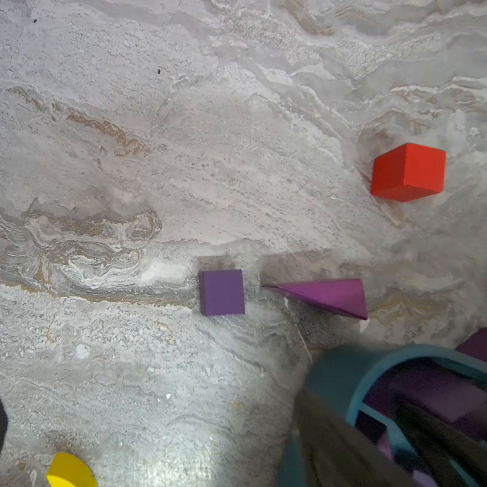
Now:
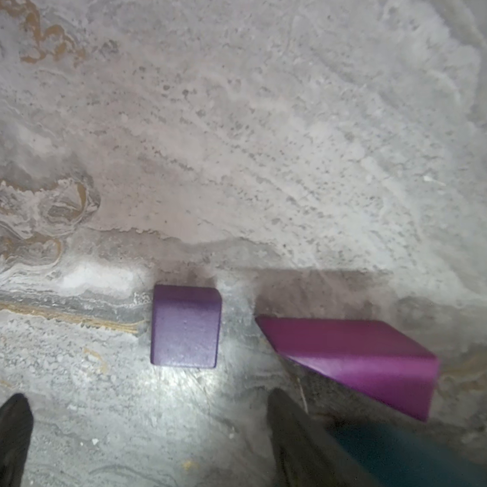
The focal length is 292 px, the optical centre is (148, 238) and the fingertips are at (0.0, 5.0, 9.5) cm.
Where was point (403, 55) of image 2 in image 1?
[304, 142]
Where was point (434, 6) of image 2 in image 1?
[312, 122]
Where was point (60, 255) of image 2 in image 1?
[139, 259]
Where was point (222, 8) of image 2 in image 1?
[215, 128]
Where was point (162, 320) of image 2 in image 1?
[208, 288]
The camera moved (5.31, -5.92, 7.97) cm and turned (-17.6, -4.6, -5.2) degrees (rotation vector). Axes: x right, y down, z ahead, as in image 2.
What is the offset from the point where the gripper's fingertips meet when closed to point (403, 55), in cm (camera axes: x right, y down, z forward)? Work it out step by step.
Match in image 1: (304, 142)
Lens distortion: small, but non-square pixels can throw off triangulation
Depth ≈ 11.3 cm
Right of the camera ≈ 9.9 cm
Down from the camera ≈ -6.6 cm
Offset = (right, down, depth) - fingertips = (9.9, -6.6, 11.3) - (0.0, 5.0, 9.5) = (9.9, -11.6, 1.8) cm
Between the fingers? no
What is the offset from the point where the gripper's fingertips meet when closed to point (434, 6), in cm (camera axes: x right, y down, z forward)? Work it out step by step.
Match in image 1: (312, 122)
Lens distortion: small, but non-square pixels can throw off triangulation
Depth ≈ 10.9 cm
Right of the camera ≈ 10.7 cm
Down from the camera ≈ -8.1 cm
Offset = (right, down, depth) - fingertips = (10.7, -8.1, 10.9) - (0.0, 5.0, 9.5) = (10.7, -13.1, 1.4) cm
Between the fingers? no
